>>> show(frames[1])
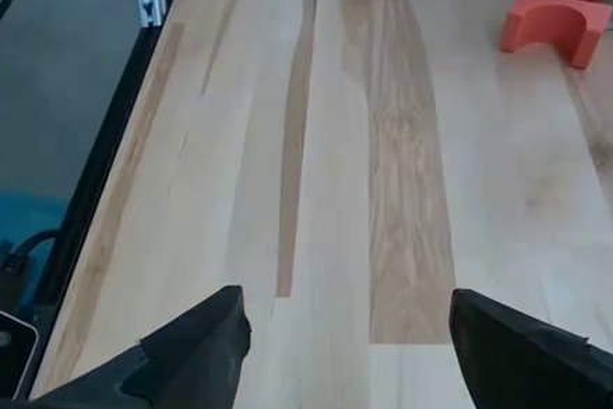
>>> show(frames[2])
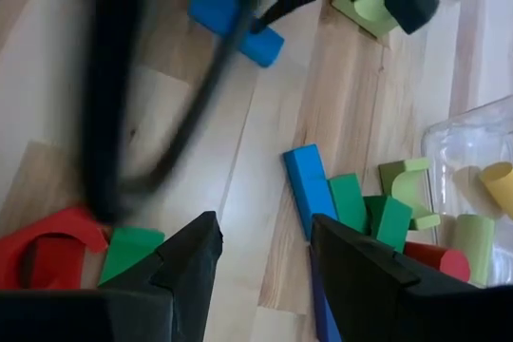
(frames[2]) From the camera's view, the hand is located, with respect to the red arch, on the right.
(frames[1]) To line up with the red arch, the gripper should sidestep right.
